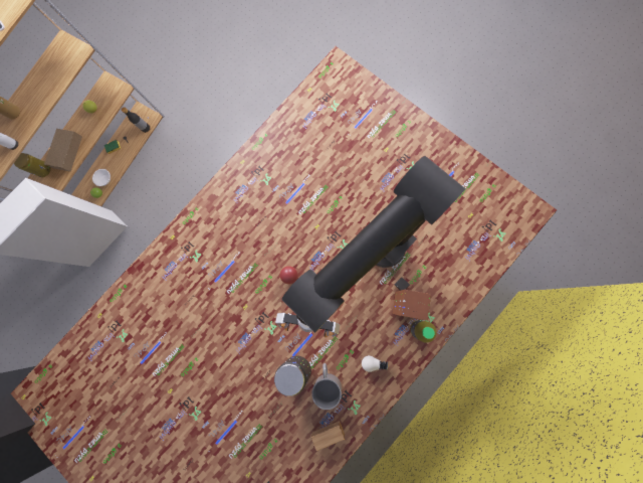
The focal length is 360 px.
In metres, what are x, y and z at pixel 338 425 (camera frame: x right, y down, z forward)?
(0.048, 0.531, 1.050)

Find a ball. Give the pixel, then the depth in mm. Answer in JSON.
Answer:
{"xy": [288, 275], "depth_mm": 1114}

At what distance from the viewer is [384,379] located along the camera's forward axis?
109.5 cm

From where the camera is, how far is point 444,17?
7.538 feet

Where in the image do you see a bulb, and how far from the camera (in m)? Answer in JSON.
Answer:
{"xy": [373, 364], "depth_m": 1.064}

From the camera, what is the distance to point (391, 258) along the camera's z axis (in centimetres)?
95.8

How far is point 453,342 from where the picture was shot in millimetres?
1971

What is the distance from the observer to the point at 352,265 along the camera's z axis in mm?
742

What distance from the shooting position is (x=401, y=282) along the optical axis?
111.6 centimetres

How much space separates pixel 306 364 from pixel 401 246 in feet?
1.48

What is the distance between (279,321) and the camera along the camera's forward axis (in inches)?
36.89

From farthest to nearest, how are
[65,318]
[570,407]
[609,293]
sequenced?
[65,318]
[609,293]
[570,407]

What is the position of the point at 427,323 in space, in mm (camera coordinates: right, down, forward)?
(297, 229, 1015)

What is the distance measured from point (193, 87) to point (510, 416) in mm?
2447

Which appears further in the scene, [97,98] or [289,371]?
[97,98]

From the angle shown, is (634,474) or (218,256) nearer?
(634,474)

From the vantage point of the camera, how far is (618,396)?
897 mm

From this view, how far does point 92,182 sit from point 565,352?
102.91 inches

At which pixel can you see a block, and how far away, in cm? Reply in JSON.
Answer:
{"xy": [328, 436], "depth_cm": 104.1}

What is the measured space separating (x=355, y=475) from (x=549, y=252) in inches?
62.82

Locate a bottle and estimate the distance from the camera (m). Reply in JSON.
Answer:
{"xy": [423, 330], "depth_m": 0.985}
